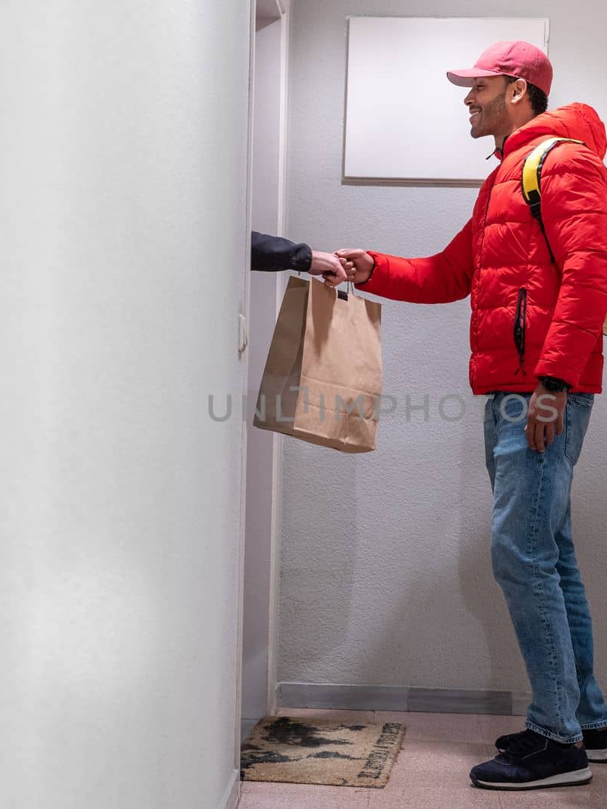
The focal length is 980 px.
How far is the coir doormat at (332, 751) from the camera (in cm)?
231.2
